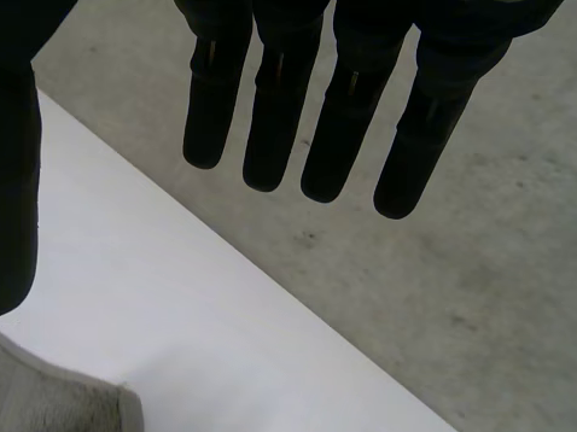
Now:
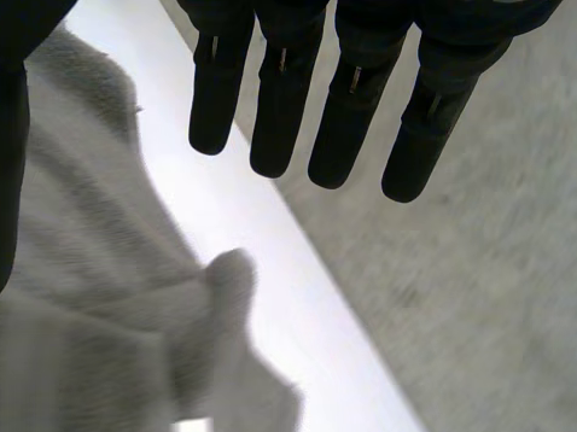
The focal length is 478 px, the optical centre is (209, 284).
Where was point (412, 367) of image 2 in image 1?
[334, 301]
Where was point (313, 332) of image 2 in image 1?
[231, 298]
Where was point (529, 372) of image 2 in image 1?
[429, 265]
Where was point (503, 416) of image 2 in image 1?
[425, 313]
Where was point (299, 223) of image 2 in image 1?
[188, 210]
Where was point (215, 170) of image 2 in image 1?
[87, 183]
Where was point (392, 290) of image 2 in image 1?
[291, 238]
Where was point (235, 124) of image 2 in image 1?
[96, 139]
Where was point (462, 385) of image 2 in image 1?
[381, 299]
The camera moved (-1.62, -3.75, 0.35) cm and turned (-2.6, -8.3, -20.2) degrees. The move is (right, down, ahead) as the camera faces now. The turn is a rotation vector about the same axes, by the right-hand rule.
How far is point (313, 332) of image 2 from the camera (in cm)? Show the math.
Same point in image 1: (231, 298)
Lens distortion: small
Without the rotation = (231, 298) rotated by (2.6, 8.3, 20.2) degrees = (297, 296)
Shift in y = 296 - 332 = -36 px
Pixels from centre = 296 - 284 = 12 px
Depth = (focal length × move down - pixels from centre × move ahead) / shift = (478 × (-3.75) - 12 × 0.35) / (-36) = (-1792.5 - 4.2) / (-36) = -1796.7 / (-36) = 49.9 cm
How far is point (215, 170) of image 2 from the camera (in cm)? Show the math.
Same point in image 1: (87, 183)
Lens distortion: small
Without the rotation = (87, 183) rotated by (2.6, 8.3, 20.2) degrees = (202, 139)
Shift in y = 139 - 170 = -31 px
Pixels from centre = 139 - 284 = -145 px
Depth = (focal length × move down - pixels from centre × move ahead) / shift = (478 × (-3.75) - (-145) × 0.35) / (-31) = (-1792.5 - (-50.75)) / (-31) = -1741.75 / (-31) = 56.2 cm
